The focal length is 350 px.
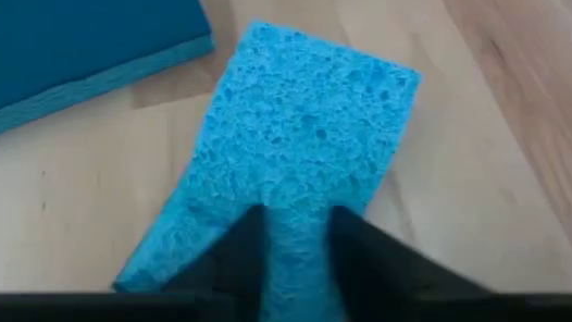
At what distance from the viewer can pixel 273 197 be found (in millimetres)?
97

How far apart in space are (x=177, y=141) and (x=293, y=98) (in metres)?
0.039

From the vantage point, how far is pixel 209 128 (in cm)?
10.2

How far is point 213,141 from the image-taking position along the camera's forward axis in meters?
0.101

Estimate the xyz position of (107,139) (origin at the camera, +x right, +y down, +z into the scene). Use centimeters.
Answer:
(-5.9, -0.7, 11.1)

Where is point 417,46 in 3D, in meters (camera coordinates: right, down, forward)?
(0.043, -0.038, 0.119)

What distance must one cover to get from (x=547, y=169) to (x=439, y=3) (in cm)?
6.4

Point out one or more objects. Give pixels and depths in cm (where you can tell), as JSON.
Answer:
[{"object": "darker sponge", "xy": [69, 42]}, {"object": "pinched sponge", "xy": [296, 169], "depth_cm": 10.0}]

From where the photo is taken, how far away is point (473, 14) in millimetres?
123

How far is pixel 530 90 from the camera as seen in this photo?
11.1 centimetres

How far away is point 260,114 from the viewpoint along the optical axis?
0.103 metres

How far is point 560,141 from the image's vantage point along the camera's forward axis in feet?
0.345

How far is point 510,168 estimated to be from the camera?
10.3cm

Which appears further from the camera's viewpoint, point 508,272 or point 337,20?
point 337,20

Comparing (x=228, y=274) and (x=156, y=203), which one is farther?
(x=156, y=203)

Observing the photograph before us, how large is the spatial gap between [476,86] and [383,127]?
3.5 centimetres

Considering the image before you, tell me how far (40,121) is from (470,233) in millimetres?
138

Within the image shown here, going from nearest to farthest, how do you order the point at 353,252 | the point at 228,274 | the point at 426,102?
the point at 228,274 → the point at 353,252 → the point at 426,102
